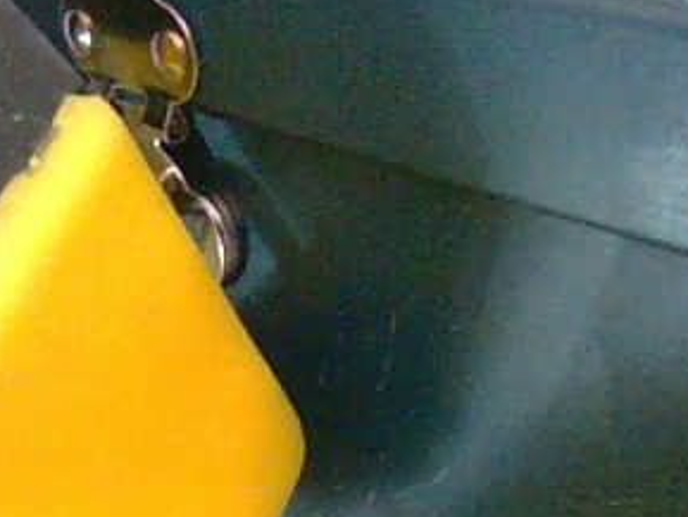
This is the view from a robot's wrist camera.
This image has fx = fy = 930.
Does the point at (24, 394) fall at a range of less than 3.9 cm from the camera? Nope.
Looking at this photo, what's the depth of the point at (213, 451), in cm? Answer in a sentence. Relative to the camera, the point at (213, 451) sits at a depth of 7.5 cm.
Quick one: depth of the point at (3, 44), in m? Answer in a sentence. Relative to the camera, the point at (3, 44) sits at a depth of 0.065 m.
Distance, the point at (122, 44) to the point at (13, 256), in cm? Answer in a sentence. Taking depth into account, the point at (122, 44) and the point at (13, 256) are 4.0 cm apart.
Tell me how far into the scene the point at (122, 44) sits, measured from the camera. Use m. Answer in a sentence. The range from the camera to the point at (122, 44) is 0.095 m.
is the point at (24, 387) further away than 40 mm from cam Yep.
